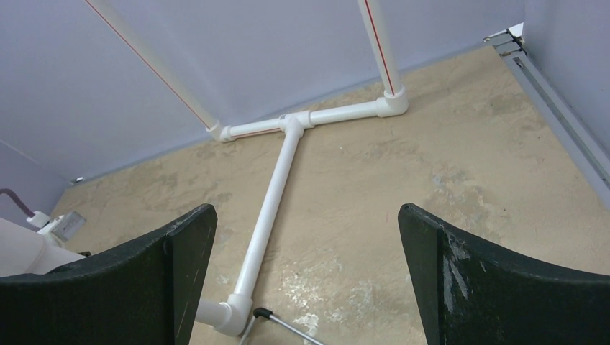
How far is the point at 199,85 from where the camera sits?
664 millimetres

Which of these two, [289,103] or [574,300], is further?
[289,103]

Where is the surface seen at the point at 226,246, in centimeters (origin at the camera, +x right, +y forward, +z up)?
(-13.7, 50.9, -11.4)

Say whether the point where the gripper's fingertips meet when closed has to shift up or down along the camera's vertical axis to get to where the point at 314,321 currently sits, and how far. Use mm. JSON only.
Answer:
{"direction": "down", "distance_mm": 151}

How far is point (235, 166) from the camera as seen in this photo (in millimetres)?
623

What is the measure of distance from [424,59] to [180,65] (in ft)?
1.584

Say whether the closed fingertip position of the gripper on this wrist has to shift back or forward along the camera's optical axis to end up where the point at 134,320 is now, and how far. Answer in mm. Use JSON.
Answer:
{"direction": "back", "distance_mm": 68}

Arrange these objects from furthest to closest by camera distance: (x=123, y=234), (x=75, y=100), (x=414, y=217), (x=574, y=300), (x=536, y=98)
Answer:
1. (x=75, y=100)
2. (x=123, y=234)
3. (x=536, y=98)
4. (x=414, y=217)
5. (x=574, y=300)

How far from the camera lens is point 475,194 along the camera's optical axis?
39.4 cm

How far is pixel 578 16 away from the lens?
1.284 ft

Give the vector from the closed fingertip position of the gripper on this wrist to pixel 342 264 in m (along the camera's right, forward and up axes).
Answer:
(0.044, 0.262, -0.089)

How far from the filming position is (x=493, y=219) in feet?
1.203

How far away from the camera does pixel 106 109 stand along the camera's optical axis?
716 millimetres

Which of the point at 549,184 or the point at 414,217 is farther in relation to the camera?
the point at 549,184

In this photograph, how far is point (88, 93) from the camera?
68.2 cm

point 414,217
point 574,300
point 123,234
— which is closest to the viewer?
point 574,300

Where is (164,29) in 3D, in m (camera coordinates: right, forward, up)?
(-0.270, 0.571, 0.273)

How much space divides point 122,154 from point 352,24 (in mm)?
677

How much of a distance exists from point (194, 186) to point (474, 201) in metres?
0.509

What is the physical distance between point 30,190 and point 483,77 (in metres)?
1.095

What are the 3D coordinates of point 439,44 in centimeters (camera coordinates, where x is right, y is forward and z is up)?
(23.9, 57.7, 24.6)

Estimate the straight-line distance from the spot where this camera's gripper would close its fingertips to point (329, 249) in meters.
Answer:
0.294

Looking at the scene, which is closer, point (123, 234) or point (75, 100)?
point (123, 234)

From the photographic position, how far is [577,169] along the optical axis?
361 mm

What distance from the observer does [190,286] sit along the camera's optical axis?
116mm

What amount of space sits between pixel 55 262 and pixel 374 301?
0.309 metres

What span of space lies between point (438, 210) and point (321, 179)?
18.9cm
